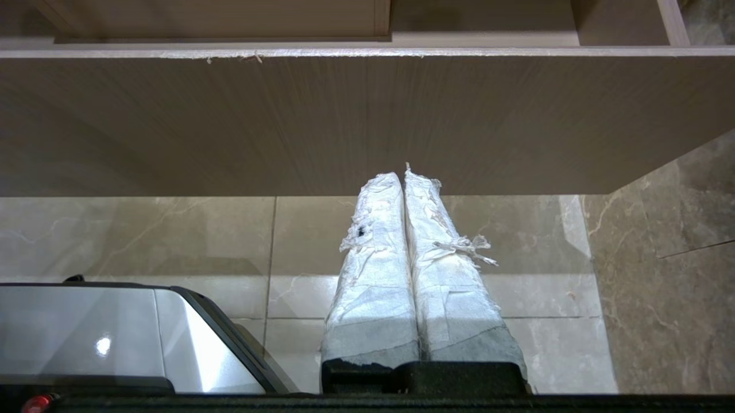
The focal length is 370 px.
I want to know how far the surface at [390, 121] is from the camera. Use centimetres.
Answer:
around 30.2 centimetres
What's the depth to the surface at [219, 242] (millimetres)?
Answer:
around 661 millimetres
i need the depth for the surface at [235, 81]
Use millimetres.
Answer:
around 252 millimetres
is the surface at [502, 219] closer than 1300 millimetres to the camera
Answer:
yep
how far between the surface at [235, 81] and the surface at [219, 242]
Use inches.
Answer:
around 18.5 inches
